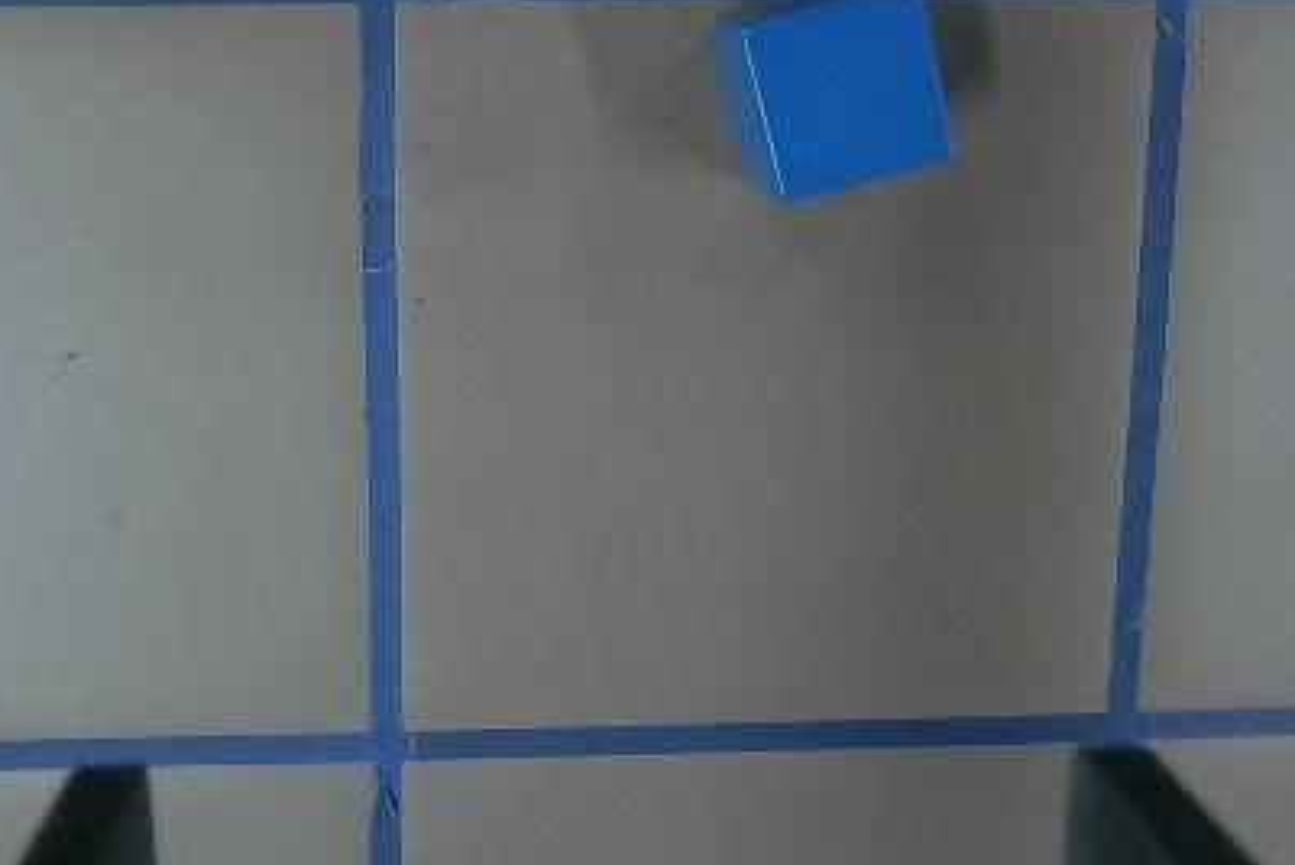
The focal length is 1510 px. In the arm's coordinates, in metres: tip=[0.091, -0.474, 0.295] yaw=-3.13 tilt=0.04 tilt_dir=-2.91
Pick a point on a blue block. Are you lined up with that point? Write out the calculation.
Blue block: pixel (830, 82)
Spot straight below the gripper: (496, 334)
Error right in the image ≈ 0.088 m
Error up in the image ≈ 0.074 m
Image right, in the arm's axes = (cos(yaw), sin(yaw)) = (cos(-3.13), sin(-3.13)) = (-1.000, -0.012)
Image up, in the arm's axes = (-sin(yaw), cos(yaw)) = (0.012, -1.000)
Move = error right · image right + error up · image up = 0.088 · (-1.000, -0.012) + 0.074 · (0.012, -1.000) = (-0.087, -0.075) m
New position = tip + move = (0.091, -0.474) + (-0.087, -0.075) = (0.004, -0.549) m
Distance to move = √((-0.087)² + (-0.075)²) = 0.115 m
Lined up (within 0.02 m)? 0.115 ≥ 0.02, so no
